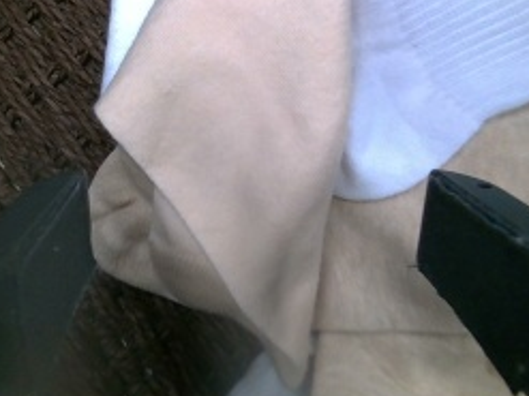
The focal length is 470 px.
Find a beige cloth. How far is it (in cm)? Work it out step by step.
Location: (221, 108)
Edge pixels: (100, 117), (339, 155)
Span in the image = √((339 - 100)² + (155 - 117)²) = 242 px
Real span ≈ 6.7 cm
Depth = focal length × real span / span in the image = 470 × 6.7 / 242 = 13.0 cm
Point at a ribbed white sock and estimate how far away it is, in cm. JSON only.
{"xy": [495, 28], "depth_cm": 13.4}
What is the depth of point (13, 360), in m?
0.067
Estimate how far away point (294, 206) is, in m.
0.126
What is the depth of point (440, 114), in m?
0.139
